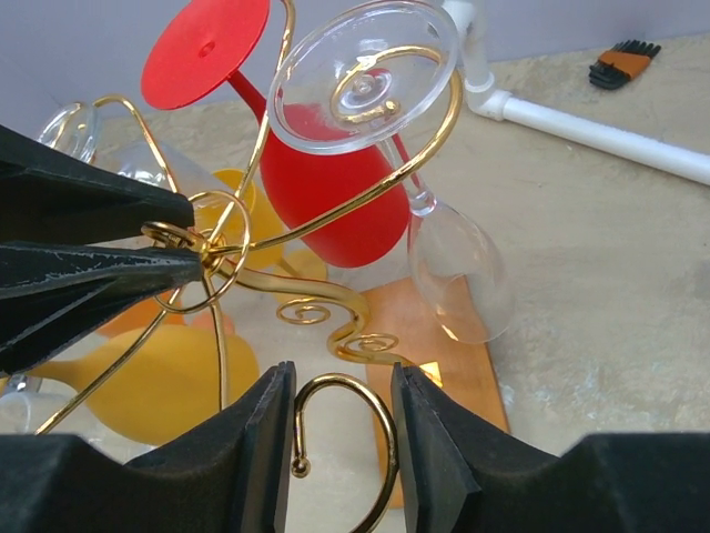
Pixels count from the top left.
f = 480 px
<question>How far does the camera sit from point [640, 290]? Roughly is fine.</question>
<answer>44cm</answer>
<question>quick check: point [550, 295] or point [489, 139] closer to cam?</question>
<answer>point [550, 295]</answer>
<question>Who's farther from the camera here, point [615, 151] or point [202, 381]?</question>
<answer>point [615, 151]</answer>
